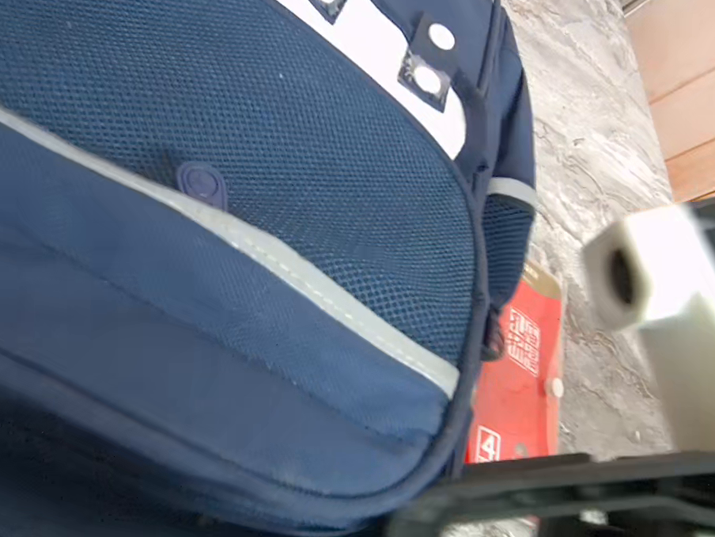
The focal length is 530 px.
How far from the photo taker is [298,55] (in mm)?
184

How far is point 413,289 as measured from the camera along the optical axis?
168 mm

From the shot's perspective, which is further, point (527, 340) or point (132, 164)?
point (527, 340)

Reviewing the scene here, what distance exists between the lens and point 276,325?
0.124 metres

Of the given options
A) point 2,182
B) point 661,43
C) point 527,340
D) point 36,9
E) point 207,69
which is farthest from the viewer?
point 661,43

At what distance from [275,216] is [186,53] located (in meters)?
0.052

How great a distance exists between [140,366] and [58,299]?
2.0 cm

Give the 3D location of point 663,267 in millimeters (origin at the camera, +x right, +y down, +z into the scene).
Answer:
(89, 0, 167)

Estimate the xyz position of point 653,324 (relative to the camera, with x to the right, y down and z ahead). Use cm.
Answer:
(9.1, 1.7, 17.6)

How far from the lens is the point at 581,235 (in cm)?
47.3

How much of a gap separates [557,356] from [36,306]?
36.0 cm

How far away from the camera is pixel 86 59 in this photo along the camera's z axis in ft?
0.427

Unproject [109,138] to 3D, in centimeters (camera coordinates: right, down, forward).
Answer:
(-5.9, -2.8, 12.2)

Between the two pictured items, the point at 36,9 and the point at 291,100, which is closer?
the point at 36,9

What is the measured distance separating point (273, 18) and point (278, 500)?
144mm

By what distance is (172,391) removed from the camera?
10.7 centimetres

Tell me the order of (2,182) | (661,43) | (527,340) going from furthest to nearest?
(661,43) → (527,340) → (2,182)

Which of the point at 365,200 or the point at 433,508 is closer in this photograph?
the point at 433,508

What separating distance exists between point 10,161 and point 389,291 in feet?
0.331

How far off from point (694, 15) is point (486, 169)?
617mm

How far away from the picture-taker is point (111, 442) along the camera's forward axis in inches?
3.92

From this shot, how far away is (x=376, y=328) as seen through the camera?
0.144 metres

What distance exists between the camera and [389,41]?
0.234 meters
